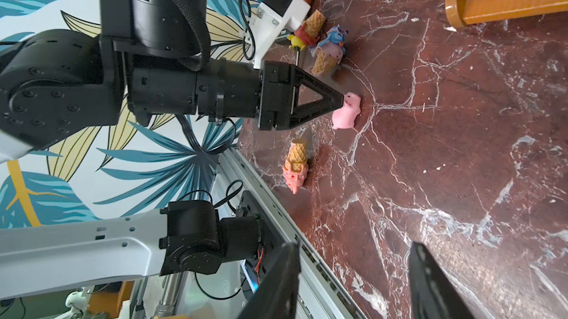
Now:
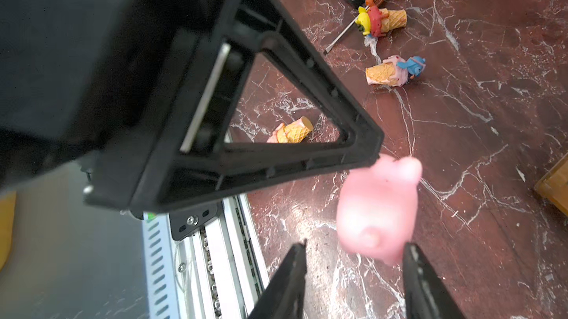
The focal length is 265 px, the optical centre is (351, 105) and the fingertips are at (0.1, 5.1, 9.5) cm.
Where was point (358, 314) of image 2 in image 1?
[402, 252]
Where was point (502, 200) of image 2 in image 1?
[449, 61]
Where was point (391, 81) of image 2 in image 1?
[329, 60]
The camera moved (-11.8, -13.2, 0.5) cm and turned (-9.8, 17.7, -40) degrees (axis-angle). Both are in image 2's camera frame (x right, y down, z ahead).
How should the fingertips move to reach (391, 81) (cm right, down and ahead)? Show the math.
In image 1: (329, 60)
Lens distortion: small
With the camera's turn undone = (329, 60) rotated by (9.8, -17.7, 40) degrees = (301, -22)
Shift in y = -22 − 81 = -103 px
Pixels from centre = -22 − 105 = -127 px
Depth = (focal length × move down − pixels from centre × move ahead) / shift = (265 × (-13.2) − (-127) × 0.5) / (-103) = (-3498 − (-63.5)) / (-103) = -3434.5 / (-103) = 33.3 cm
Right of the camera = (x − centre x) × depth / focal length = (391 − 351) × 33.3 / 265 = 5.0 cm
Down from the camera = (y − centre y) × depth / focal length = (81 − 105) × 33.3 / 265 = -3.0 cm
From the fingertips = (right, down, depth) − fingertips = (5.0, -3.0, 33.3) − (0.1, 5.1, 9.5) = (4.9, -8.1, 23.8) cm
Between the fingers? no
